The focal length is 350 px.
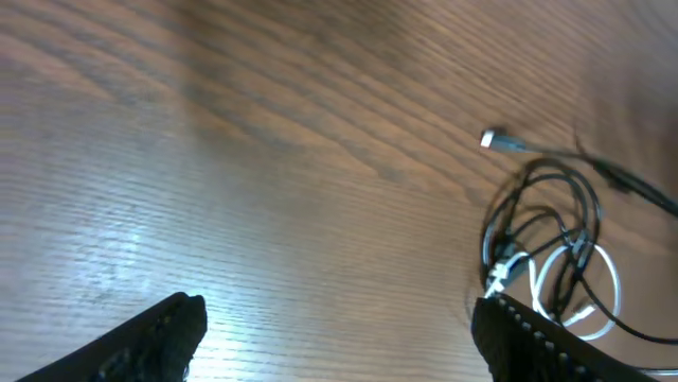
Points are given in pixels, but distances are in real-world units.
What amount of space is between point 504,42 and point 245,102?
0.196 m

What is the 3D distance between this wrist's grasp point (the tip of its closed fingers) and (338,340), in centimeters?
18.2

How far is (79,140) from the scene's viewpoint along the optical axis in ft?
0.572

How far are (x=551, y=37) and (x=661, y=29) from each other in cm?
13.9

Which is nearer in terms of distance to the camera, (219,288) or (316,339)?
(219,288)

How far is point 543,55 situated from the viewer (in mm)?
271

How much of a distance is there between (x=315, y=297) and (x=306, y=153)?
103mm

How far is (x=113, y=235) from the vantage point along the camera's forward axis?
189mm

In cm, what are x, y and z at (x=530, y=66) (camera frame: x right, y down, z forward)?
(14.9, -9.9, 26.9)

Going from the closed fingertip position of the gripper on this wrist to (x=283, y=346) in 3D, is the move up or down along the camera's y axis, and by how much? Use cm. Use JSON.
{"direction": "down", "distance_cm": 7.6}

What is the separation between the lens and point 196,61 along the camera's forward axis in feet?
0.608

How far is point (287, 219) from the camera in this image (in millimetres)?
224

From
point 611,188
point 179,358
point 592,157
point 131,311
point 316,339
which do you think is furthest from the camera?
point 611,188

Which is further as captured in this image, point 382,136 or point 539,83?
point 539,83

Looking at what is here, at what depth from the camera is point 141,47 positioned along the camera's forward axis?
0.574 ft

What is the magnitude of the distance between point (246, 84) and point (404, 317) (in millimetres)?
211

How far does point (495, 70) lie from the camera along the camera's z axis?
0.257 metres

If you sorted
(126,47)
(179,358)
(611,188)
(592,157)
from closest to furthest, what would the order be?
(179,358)
(126,47)
(592,157)
(611,188)

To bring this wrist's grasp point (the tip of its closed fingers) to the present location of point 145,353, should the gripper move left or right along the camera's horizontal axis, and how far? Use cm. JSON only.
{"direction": "left", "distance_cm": 4.0}

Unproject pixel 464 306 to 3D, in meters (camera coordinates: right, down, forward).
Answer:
(0.108, 0.100, 0.301)

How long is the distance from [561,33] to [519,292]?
0.748 ft

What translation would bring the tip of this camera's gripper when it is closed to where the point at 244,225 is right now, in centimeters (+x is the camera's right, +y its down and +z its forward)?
(-6.0, -1.3, 11.9)

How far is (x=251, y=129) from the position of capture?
0.203 m

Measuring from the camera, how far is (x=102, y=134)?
0.177 metres

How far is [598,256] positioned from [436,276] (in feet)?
0.677

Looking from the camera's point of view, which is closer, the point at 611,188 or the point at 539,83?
the point at 539,83

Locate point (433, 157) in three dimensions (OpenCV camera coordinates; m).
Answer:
(0.068, -0.025, 0.255)
